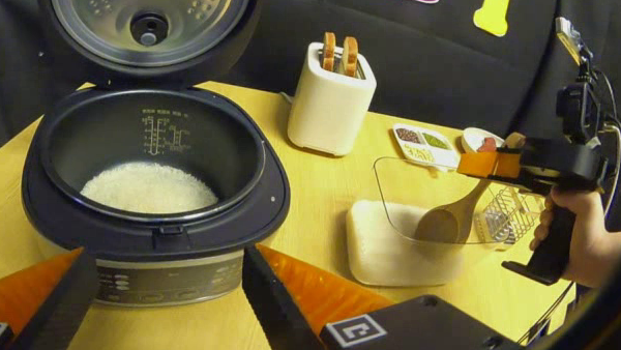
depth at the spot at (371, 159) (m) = 0.668
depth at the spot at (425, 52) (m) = 0.842
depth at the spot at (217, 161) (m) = 0.382
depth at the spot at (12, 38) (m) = 0.562
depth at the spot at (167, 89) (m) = 0.350
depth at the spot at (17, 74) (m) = 0.632
